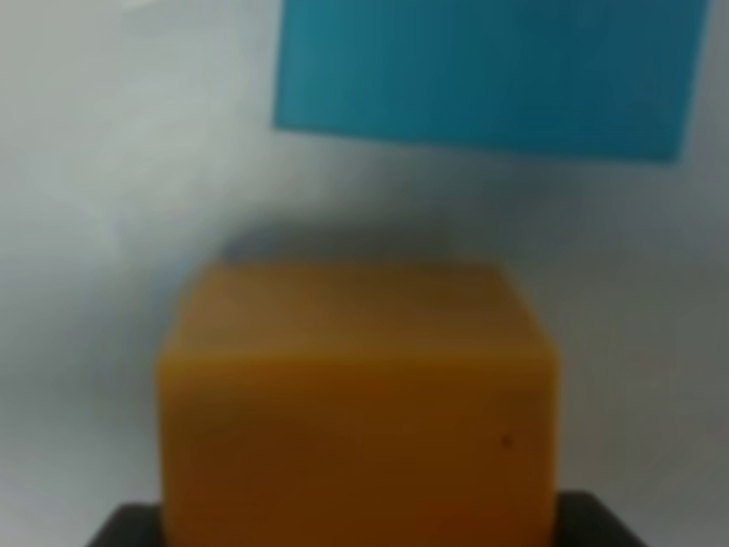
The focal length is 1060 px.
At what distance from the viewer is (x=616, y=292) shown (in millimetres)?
148

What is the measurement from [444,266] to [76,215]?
5.2 centimetres

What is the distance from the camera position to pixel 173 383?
4.22 inches

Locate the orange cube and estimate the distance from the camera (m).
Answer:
[357, 443], 0.109 m

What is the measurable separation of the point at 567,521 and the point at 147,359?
65 mm

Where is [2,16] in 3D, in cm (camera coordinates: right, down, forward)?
(-4.8, -3.4, 14.1)

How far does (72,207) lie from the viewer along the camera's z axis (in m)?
0.147

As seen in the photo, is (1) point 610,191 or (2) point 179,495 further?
(1) point 610,191

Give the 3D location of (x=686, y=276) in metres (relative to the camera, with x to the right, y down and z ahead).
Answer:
(0.043, 0.001, 0.147)

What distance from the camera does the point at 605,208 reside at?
0.145m

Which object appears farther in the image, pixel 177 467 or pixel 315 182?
pixel 315 182

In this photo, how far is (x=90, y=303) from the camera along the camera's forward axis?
5.91 inches

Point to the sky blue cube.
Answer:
(506, 6)

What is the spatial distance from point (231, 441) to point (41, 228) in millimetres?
56

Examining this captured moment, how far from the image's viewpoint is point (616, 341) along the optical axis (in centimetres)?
15.0

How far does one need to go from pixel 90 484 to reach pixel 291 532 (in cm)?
5.7

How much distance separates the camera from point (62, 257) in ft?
0.488

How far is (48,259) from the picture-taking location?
149 millimetres
